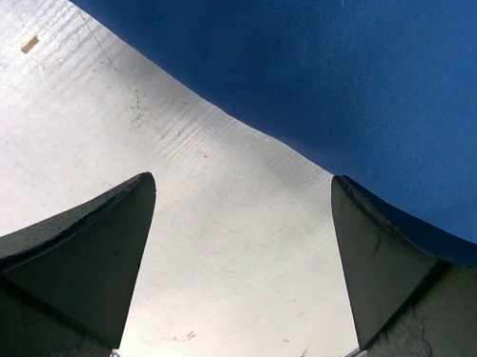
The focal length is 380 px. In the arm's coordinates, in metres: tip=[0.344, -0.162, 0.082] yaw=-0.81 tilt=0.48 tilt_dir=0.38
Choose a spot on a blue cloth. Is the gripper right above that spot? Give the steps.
Blue cloth: at (384, 39)
Spot straight below the gripper: (227, 117)
Error right in the picture ≈ 0.077 m
Error up in the picture ≈ 0.046 m
Picture right, in the arm's axes = (cos(yaw), sin(yaw)) = (cos(-0.81), sin(-0.81)) = (0.689, -0.724)
Picture up, in the arm's axes = (-sin(yaw), cos(yaw)) = (0.724, 0.689)
Move = error right · picture right + error up · picture up = 0.077 · (0.689, -0.724) + 0.046 · (0.724, 0.689) = (0.086, -0.024) m
Goal = tip + move = (0.344, -0.162) + (0.086, -0.024) = (0.430, -0.186) m
Distance to move = √(0.086² + (-0.024)²) = 0.089 m
Lined up (within 0.02 m)? 0.089 ≥ 0.02, so no
